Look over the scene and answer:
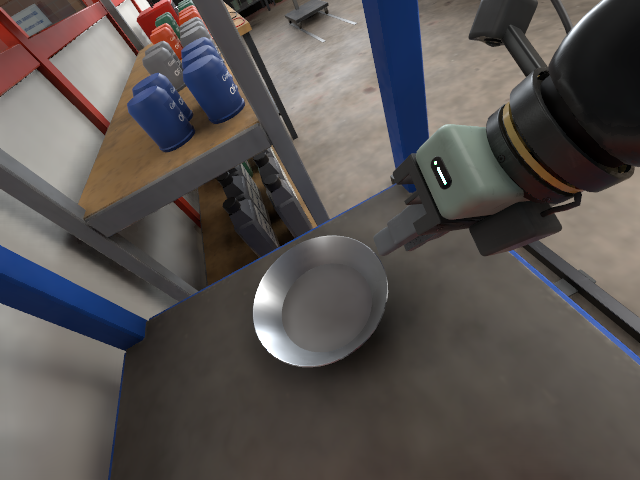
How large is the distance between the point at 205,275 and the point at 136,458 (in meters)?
0.727

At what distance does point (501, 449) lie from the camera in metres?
0.210

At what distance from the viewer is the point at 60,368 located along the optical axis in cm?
41.5

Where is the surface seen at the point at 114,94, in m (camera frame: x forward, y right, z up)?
(1.050, -0.735, 0.521)

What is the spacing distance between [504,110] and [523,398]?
0.208 m

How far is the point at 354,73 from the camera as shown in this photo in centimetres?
266.6

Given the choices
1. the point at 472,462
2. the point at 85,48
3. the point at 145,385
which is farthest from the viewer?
the point at 85,48

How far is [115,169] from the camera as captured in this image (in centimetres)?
59.1

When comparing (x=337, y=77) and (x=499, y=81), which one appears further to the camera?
(x=337, y=77)

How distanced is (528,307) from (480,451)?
0.124 meters

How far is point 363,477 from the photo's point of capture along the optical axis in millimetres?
227

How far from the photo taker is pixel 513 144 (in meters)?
0.148

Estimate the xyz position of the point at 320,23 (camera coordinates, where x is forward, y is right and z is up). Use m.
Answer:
(3.943, 0.007, 2.909)

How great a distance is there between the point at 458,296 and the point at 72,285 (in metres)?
0.420

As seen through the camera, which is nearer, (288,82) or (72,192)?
(72,192)

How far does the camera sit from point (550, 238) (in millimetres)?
1162

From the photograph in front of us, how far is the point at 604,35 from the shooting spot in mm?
121

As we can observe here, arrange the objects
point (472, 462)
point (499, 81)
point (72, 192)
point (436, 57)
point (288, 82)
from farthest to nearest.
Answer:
1. point (288, 82)
2. point (436, 57)
3. point (499, 81)
4. point (72, 192)
5. point (472, 462)

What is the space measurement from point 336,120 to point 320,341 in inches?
87.85

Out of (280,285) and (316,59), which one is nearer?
(280,285)

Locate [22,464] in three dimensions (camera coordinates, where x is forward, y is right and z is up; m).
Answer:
(0.327, -0.331, -0.250)

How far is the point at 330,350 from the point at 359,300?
60 millimetres

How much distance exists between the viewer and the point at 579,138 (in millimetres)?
130
